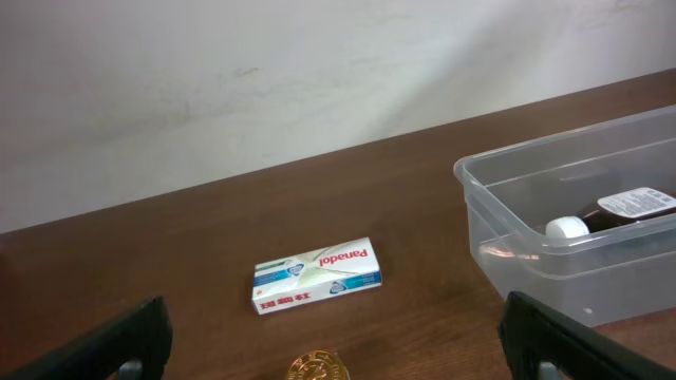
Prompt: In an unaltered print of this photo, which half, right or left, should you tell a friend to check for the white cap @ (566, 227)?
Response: right

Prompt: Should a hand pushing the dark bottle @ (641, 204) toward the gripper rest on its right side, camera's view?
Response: yes

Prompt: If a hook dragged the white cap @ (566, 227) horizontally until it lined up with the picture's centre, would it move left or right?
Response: left

